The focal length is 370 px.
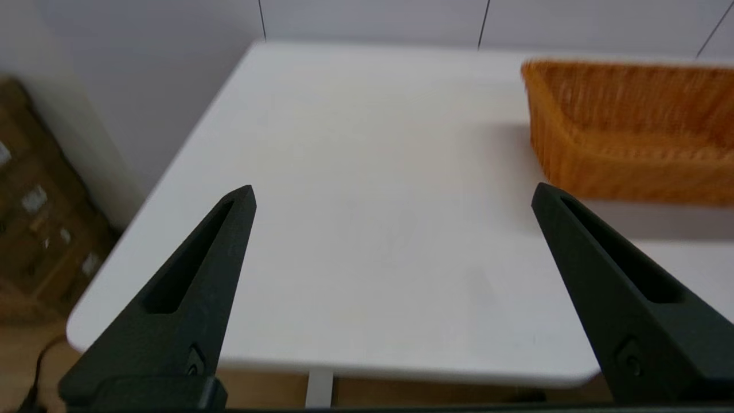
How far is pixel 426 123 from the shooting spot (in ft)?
1.64

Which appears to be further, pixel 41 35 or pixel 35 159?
pixel 35 159

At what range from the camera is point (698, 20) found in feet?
2.09

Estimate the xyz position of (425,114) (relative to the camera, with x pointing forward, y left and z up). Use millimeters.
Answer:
(517, -73, 136)

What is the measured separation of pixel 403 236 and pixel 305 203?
108mm

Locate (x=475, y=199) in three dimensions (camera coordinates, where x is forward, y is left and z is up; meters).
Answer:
(0.402, -0.112, 0.013)

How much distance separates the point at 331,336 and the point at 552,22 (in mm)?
655

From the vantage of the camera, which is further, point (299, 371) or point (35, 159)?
point (35, 159)

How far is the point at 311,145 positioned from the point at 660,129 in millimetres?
461

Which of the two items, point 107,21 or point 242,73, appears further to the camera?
point 107,21

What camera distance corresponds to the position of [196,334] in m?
0.08

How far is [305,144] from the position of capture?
1.495ft

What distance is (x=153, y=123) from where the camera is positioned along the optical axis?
0.81 meters

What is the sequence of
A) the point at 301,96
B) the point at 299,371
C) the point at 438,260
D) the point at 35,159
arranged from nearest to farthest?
the point at 299,371 → the point at 438,260 → the point at 301,96 → the point at 35,159

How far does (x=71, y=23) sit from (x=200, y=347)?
32.98 inches

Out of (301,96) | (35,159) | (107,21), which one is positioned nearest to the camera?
(301,96)

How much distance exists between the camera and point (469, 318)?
304mm

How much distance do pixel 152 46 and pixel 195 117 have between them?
15.7 centimetres

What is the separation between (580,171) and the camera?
13.73 inches

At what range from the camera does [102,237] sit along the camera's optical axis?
1176 mm

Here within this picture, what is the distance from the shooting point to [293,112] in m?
0.51

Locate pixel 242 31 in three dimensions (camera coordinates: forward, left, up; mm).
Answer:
(657, 232, 323)

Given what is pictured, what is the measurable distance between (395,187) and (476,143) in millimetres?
140
